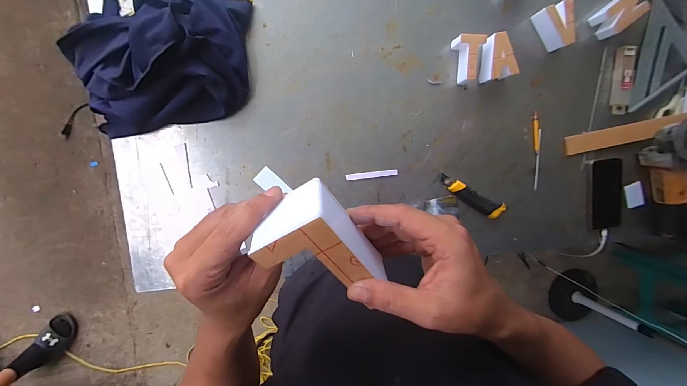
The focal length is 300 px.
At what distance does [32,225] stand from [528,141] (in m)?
1.909

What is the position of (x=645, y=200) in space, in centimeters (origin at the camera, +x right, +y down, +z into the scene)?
(69.7, 1.6, 68.7)

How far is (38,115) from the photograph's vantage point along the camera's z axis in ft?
4.018

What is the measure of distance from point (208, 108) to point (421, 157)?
1.411ft

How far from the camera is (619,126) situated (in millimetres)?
677

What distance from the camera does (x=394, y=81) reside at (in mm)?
605

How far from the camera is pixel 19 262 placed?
1.342 metres

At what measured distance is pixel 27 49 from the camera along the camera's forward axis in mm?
1187

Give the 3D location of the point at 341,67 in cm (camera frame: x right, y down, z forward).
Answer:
(-0.4, -25.0, 59.1)

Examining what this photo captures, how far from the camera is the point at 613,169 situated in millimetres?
674

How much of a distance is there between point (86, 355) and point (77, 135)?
1050 mm

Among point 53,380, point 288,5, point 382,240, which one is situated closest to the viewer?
point 382,240

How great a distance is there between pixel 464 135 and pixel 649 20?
1.632 feet

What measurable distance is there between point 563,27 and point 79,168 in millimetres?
1765

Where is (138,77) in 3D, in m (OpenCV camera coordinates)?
(-0.342, -0.193, 0.495)

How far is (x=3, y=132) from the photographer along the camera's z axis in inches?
48.38

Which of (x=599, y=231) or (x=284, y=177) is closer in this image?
(x=284, y=177)

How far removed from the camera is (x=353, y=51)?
588mm

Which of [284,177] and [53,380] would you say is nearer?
[284,177]

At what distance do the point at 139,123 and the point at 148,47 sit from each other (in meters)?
0.134

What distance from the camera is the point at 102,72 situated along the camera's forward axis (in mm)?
492

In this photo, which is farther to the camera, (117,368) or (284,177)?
(117,368)

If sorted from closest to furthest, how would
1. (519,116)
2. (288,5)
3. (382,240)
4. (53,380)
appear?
(382,240), (288,5), (519,116), (53,380)
